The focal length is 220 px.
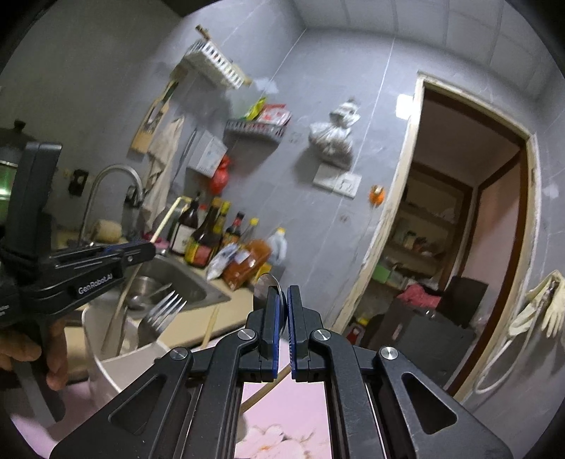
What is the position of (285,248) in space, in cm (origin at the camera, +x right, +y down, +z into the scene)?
(1.7, 4.4, 76.5)

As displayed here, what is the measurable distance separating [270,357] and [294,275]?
2.454 ft

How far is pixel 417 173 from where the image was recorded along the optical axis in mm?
1773

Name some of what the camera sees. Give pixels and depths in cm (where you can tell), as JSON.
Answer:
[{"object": "fork", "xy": [162, 311], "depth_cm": 18.9}, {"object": "pink mat", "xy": [293, 406], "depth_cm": 28.3}, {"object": "metal spoon", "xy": [267, 282], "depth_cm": 12.3}, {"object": "white utensil holder", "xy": [120, 367], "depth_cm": 12.8}, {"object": "chopstick", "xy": [165, 220]}]

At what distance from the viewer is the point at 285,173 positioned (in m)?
0.87

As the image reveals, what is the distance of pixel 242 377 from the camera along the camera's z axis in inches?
2.66

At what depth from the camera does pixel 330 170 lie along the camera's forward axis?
0.79 m

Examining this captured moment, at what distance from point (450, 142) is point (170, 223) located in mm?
2267

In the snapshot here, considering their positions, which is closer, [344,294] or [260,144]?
[344,294]

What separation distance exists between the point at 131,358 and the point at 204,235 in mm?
627

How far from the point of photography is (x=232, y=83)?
26.28 inches

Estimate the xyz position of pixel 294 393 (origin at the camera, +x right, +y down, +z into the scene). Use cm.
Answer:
(2.6, 28.5, 31.8)

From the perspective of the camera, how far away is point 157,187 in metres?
0.66

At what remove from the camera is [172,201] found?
0.81 metres

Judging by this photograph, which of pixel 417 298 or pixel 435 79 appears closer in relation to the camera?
pixel 435 79

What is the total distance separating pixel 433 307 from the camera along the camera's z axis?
128.2 cm

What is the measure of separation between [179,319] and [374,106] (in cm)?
102.8

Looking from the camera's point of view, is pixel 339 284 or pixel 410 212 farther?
pixel 410 212
